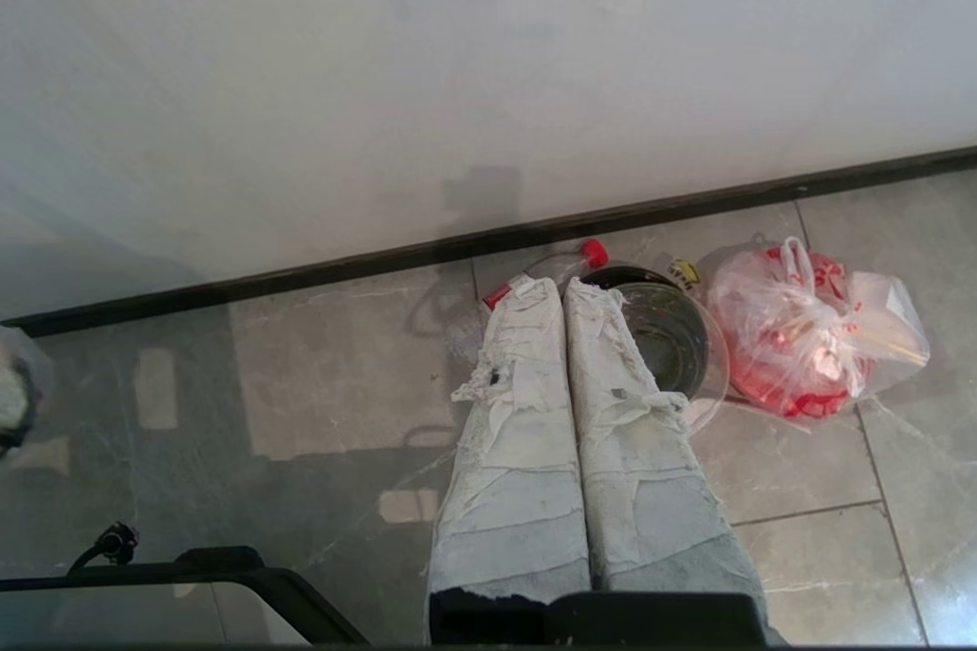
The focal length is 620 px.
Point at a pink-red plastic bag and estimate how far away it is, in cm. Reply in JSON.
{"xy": [819, 324], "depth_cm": 60.7}
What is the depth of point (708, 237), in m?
0.752
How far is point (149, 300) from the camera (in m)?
0.748
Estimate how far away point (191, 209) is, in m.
0.570
